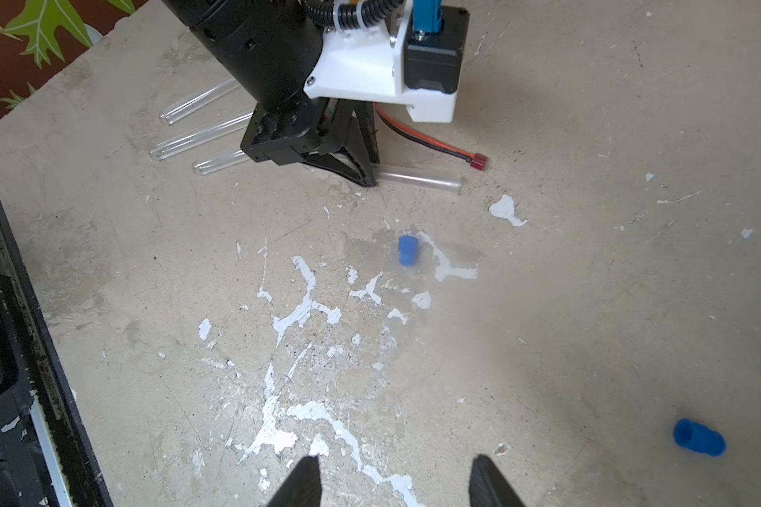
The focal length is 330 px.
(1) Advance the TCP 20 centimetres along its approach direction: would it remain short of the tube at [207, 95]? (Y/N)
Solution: Y.
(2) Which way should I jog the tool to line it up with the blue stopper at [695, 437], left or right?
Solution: Right.
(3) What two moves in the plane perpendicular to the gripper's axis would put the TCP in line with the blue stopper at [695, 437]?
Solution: Right 7 inches, down 3 inches.
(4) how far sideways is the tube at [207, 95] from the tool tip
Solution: Left 8 inches.
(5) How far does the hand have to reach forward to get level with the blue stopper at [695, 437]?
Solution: ~3 inches.
